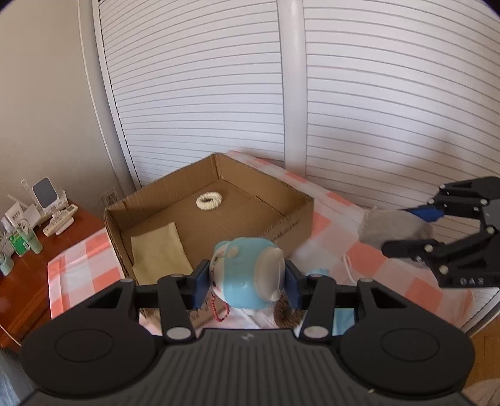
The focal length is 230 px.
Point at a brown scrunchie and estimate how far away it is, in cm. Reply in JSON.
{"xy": [287, 317], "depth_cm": 24.0}
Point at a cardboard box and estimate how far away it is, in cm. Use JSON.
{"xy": [259, 205], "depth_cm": 41.0}
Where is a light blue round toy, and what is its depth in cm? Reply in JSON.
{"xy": [247, 268], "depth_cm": 12.2}
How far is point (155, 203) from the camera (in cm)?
42.3
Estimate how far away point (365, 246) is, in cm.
32.8
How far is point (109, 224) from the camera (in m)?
0.33
